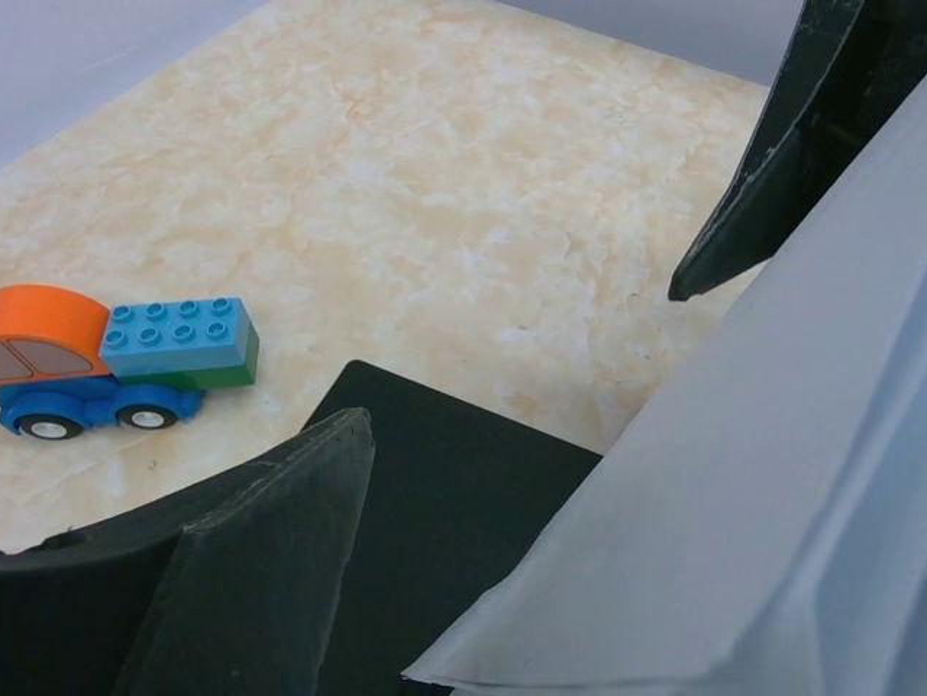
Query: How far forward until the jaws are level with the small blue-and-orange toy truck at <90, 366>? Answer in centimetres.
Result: 11.1cm
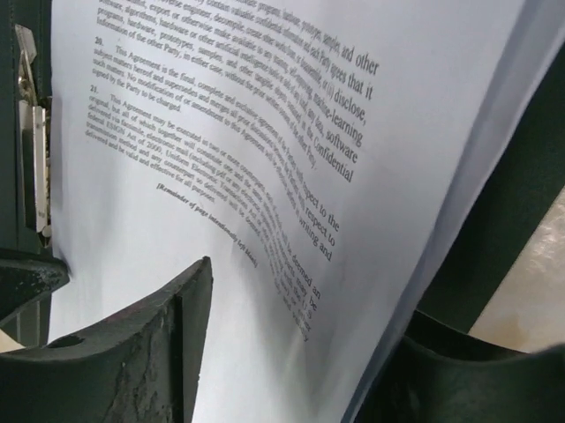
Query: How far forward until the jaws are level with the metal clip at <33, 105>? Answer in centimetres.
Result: 9.2cm
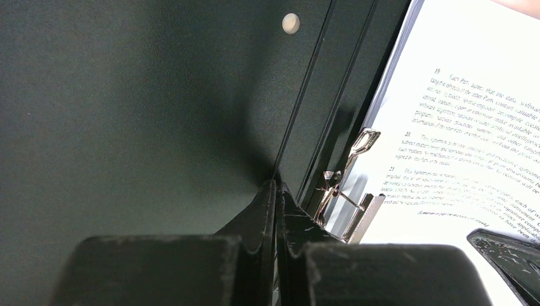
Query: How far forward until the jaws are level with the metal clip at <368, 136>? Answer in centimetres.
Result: 1.5cm
